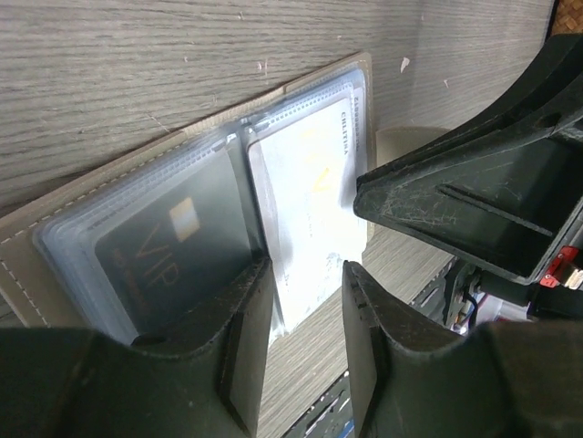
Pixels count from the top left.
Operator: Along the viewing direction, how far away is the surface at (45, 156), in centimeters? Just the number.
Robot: 9.4
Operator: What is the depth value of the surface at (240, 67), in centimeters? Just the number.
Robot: 12.9
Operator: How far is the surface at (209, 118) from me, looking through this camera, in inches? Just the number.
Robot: 4.9
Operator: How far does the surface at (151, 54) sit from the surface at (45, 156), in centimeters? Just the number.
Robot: 3.7
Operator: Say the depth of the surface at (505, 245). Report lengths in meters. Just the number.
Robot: 0.165
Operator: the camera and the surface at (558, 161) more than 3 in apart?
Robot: Yes.
